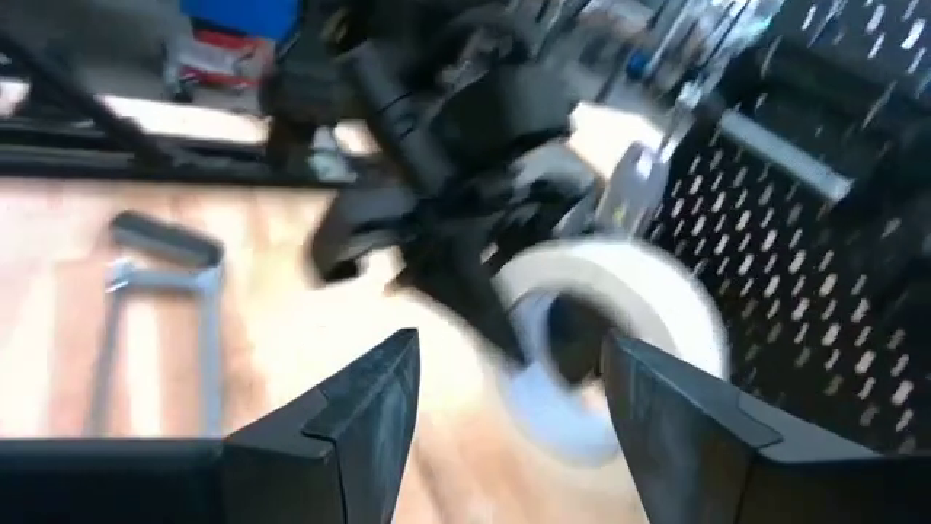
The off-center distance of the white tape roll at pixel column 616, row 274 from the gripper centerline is 5 cm to the right.
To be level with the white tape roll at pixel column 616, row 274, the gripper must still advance 9 cm.
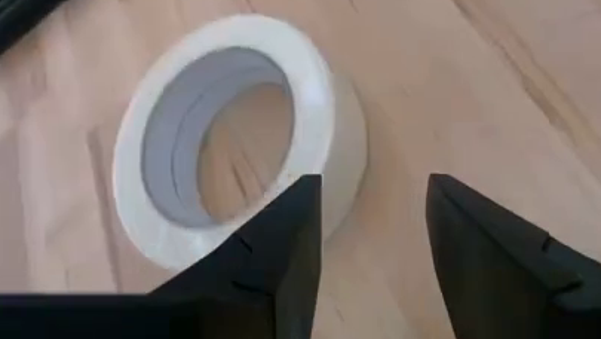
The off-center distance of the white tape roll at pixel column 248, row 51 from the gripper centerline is 5 cm to the left.
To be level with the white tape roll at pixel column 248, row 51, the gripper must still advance 12 cm.
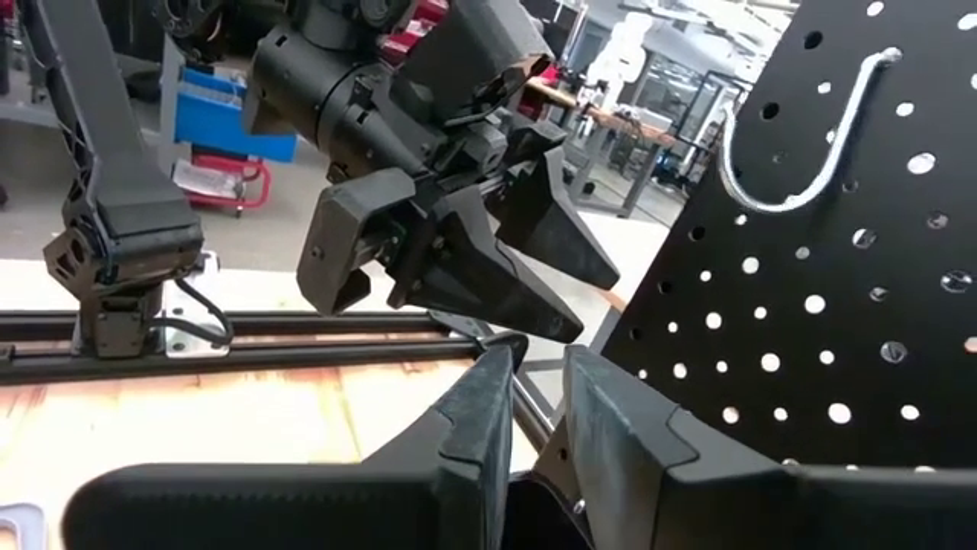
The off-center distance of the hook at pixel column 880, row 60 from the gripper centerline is 11 cm to the right.
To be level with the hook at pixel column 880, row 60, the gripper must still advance 8 cm.
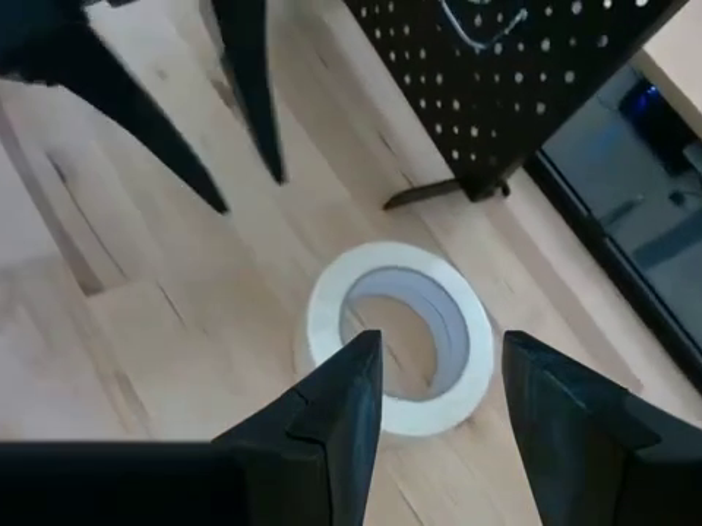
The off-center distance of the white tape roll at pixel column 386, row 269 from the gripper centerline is 2 cm to the left.
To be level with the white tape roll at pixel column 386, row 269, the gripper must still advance 17 cm.
